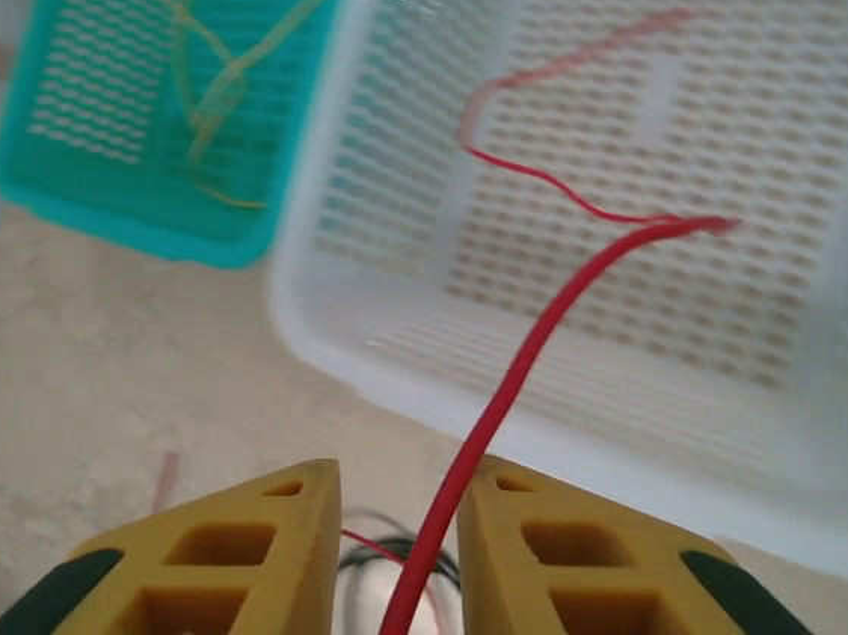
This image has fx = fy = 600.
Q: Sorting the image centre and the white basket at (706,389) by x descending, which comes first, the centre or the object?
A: the object
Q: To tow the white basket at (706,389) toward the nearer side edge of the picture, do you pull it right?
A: yes
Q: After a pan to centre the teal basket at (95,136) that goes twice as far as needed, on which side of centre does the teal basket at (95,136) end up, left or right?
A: right
